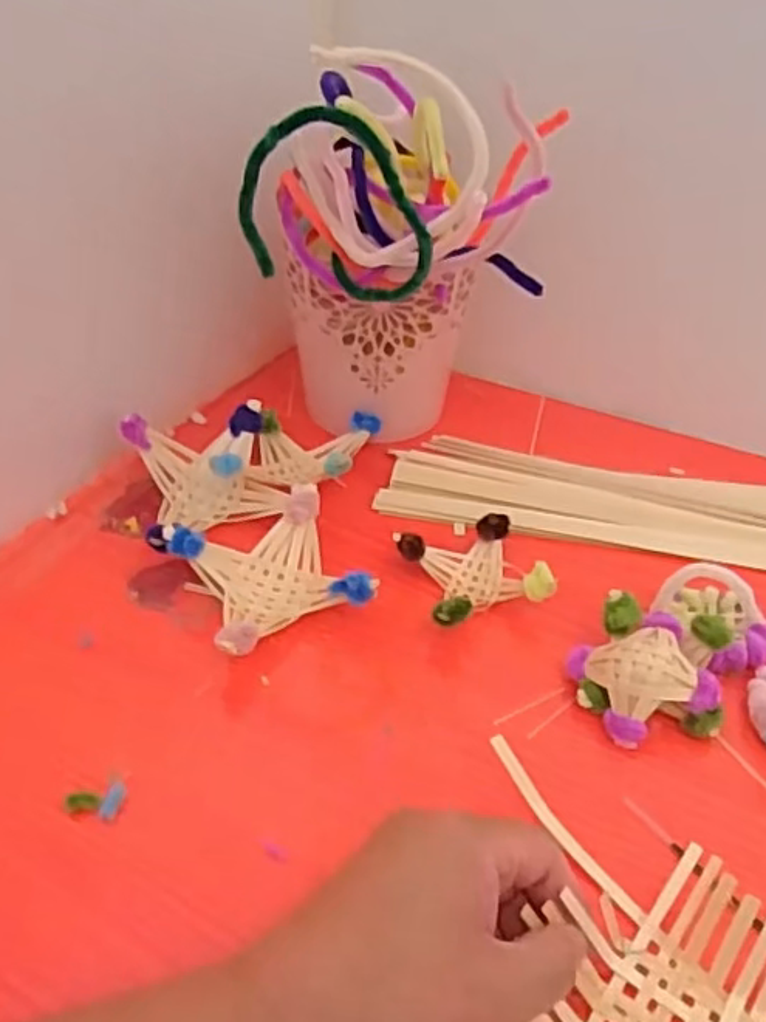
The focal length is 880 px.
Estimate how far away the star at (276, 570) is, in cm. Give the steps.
Opposite edges: (215, 643), (370, 575)
Real span: about 8.7 cm
Apparent span = sqrt((370 - 215)^2 + (643 - 575)^2) = 169 px
Distance from the camera = focal length * real span / apparent span = 880 * 8.7 / 169 = 45.3 cm
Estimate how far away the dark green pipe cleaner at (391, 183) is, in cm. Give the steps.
Opposite edges: (346, 111), (348, 296)
Real span: about 9.0 cm
Apparent span = sqrt((348 - 346)^2 + (296 - 111)^2) = 185 px
Distance from the camera = focal length * real span / apparent span = 880 * 9.0 / 185 = 42.8 cm
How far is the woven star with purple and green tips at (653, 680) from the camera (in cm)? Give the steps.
Opposite edges: (566, 676), (718, 677)
Real span: about 7.1 cm
Apparent span = sqrt((718 - 566)^2 + (677 - 676)^2) = 152 px
Distance from the camera = focal length * real span / apparent span = 880 * 7.1 / 152 = 41.1 cm
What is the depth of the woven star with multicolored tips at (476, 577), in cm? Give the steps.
Opposite edges: (431, 614), (556, 579)
Real span: about 6.8 cm
Apparent span = sqrt((556 - 431)^2 + (614 - 579)^2) = 130 px
Distance from the camera = focal length * real span / apparent span = 880 * 6.8 / 130 = 46.0 cm
